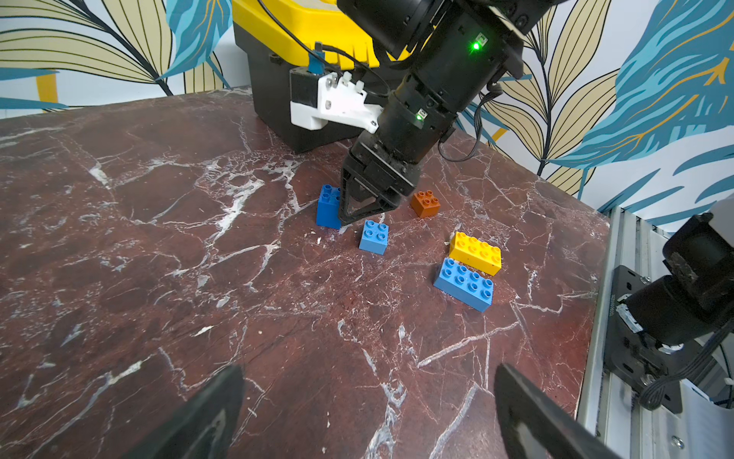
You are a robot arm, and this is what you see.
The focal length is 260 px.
Lining my fingers up with the orange brick near (424, 203) takes a sideways move of 0.086 m to the right.
Moving straight along its axis, the tool tip reaches the level of the long blue lego brick near (460, 282) after 0.177 m.
To center on the long blue lego brick near (460, 282), the arm must translate right.
The fingertips would draw even with the orange brick near (424, 203) after a forward move of 0.293 m.
